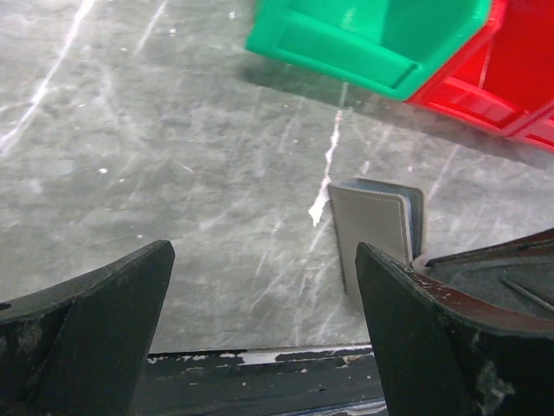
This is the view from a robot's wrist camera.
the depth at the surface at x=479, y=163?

33.0 cm

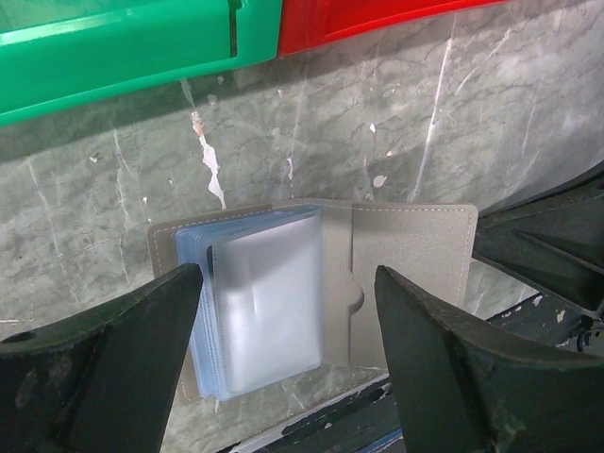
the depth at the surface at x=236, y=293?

17.2 cm

